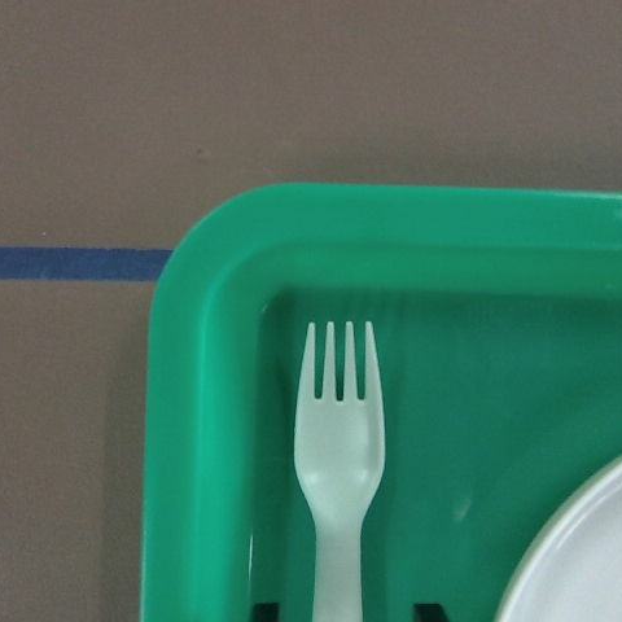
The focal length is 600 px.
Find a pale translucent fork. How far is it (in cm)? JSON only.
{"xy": [340, 433], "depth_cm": 16.1}
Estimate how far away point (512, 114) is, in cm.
17.7
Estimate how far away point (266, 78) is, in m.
0.177
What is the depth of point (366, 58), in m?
0.178
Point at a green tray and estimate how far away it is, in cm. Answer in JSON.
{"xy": [547, 320], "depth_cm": 17.5}
